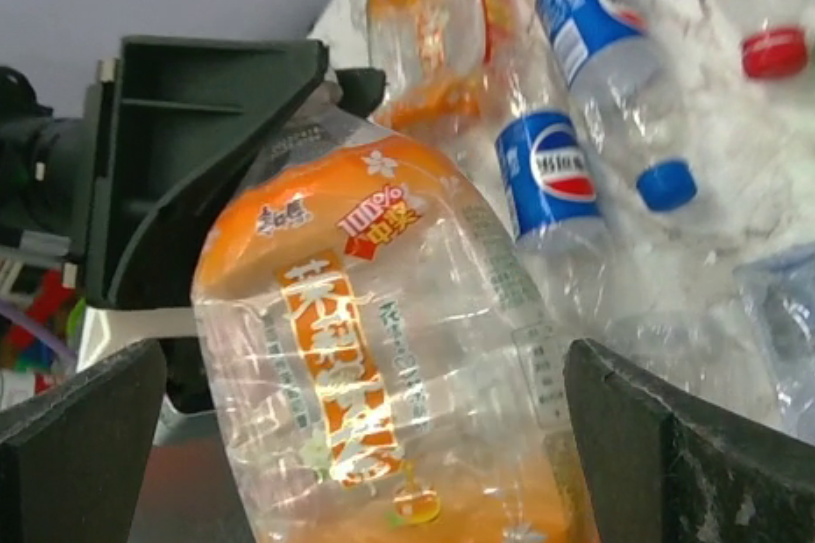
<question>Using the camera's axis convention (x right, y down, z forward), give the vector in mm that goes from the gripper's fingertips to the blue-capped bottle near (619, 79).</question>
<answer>(145, -129, 264)</answer>
